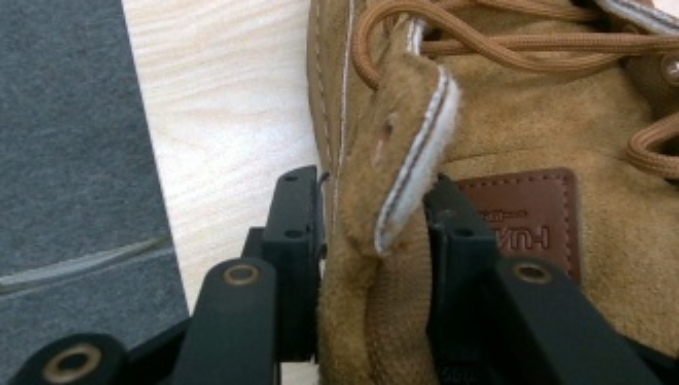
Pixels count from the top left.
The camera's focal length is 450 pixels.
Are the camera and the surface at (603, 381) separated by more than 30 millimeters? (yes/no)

yes

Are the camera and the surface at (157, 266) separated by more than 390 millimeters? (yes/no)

yes

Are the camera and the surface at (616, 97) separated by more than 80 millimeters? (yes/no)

yes

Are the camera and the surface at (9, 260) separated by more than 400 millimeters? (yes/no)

yes

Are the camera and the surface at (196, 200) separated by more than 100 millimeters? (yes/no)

yes

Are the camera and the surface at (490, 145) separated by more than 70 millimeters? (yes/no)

yes

